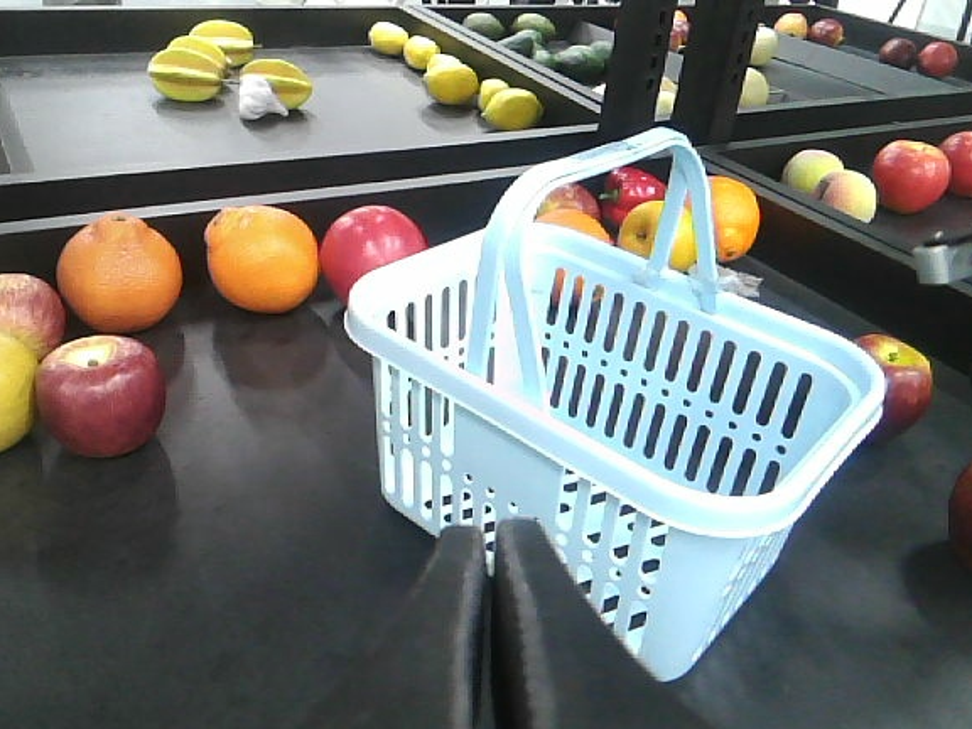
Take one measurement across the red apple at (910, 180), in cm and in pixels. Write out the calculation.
True span ≈ 9.2 cm
Opposite edges: (910, 140), (910, 211)
Span in the image = 211 - 140 = 71 px
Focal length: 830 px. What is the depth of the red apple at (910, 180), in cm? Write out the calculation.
Depth = focal length × true span / span in the image = 830 × 9.2 / 71 = 107.5 cm
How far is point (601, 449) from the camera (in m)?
0.373
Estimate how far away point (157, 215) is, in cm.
73.3
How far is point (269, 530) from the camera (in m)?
0.527
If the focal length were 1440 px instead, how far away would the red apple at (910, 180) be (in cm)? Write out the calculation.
Depth = focal length × true span / span in the image = 1440 × 9.2 / 71 = 186.6 cm
